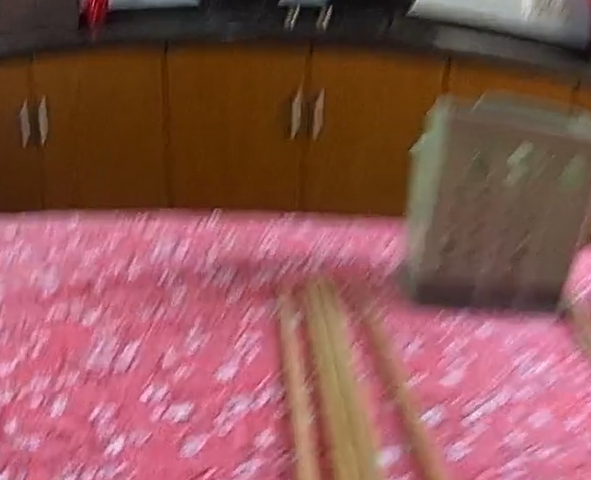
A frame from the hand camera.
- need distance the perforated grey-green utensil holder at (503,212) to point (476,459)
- The distance from the perforated grey-green utensil holder at (503,212) to point (476,459) is 6.8 inches.
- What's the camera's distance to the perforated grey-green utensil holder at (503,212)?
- The range from the camera to the perforated grey-green utensil holder at (503,212) is 14.0 inches.
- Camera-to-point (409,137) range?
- From the viewpoint of this photo, point (409,137) is 60.6 inches away.
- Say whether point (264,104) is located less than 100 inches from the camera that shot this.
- Yes
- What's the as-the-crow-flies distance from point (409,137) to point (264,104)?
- Measured in 3D, the distance from point (409,137) to point (264,104) is 16.2 inches.
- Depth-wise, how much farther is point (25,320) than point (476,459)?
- Taking point (476,459) as the reference, point (25,320) is farther away by 3.3 inches.
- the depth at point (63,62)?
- From the viewpoint of this photo, point (63,62) is 54.9 inches away.
